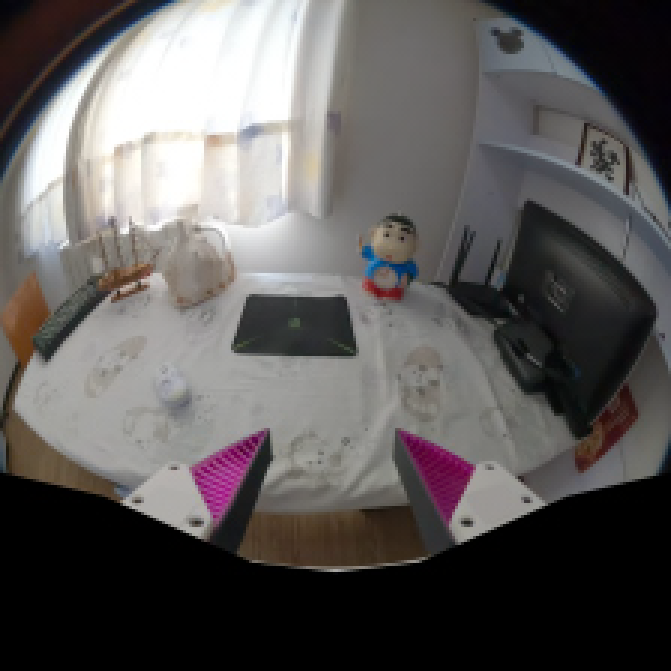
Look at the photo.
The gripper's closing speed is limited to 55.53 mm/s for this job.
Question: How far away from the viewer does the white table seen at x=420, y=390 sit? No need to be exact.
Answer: 19 inches

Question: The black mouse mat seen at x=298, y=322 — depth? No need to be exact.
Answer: 23 inches

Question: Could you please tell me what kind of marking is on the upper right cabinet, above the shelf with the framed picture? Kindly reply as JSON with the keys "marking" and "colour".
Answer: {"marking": "round head with two round ears", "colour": "dark grey"}

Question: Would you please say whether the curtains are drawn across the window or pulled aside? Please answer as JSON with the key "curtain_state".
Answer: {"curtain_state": "drawn across"}

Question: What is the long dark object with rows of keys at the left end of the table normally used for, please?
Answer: Typing on a computer

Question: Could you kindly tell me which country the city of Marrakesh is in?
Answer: Morocco

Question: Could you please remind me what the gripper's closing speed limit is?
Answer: The gripper's closing speed is limited to 55.53 mm/s.

